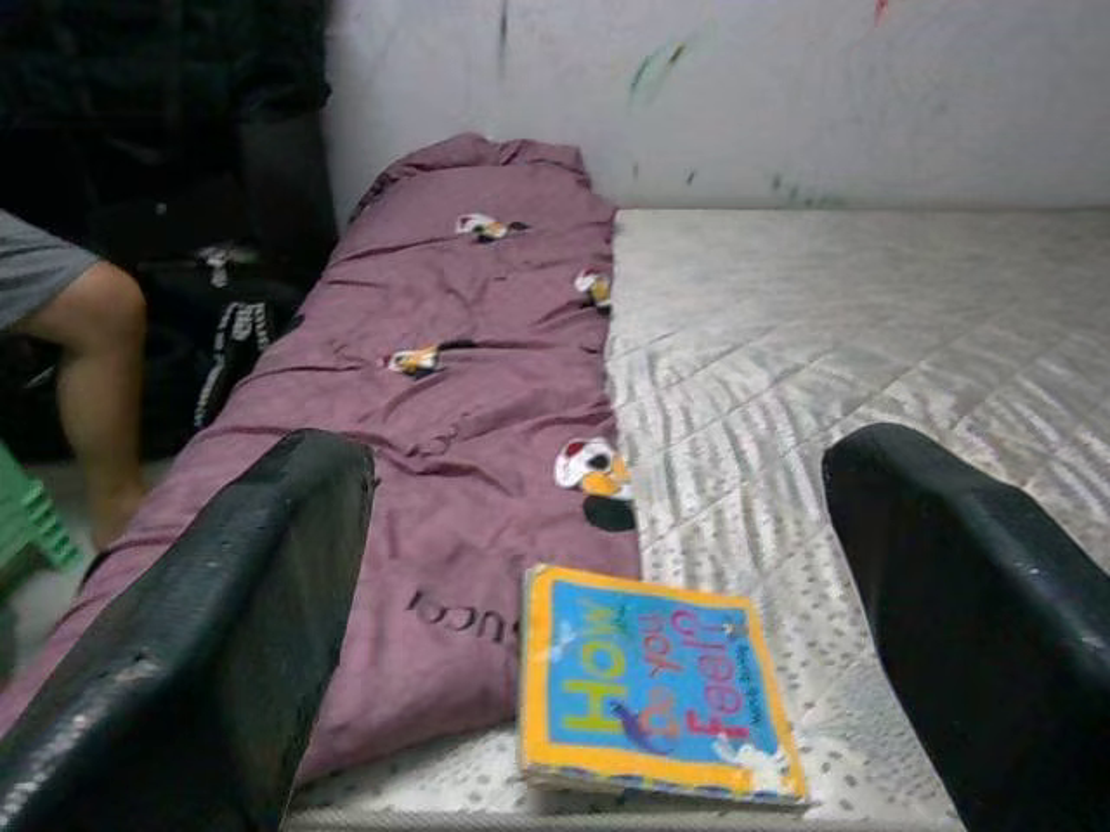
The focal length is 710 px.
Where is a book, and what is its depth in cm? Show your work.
Position in the image: (658, 687)
Opposite edges: (521, 672), (781, 695)
Apparent span = √((781 − 521)² + (695 − 672)²) = 261 px
Real span ≈ 17.9 cm
Distance = focal length × real span / apparent span = 710 × 17.9 / 261 = 48.7 cm
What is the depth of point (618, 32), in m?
1.333
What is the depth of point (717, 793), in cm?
40.9
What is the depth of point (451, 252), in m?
1.145
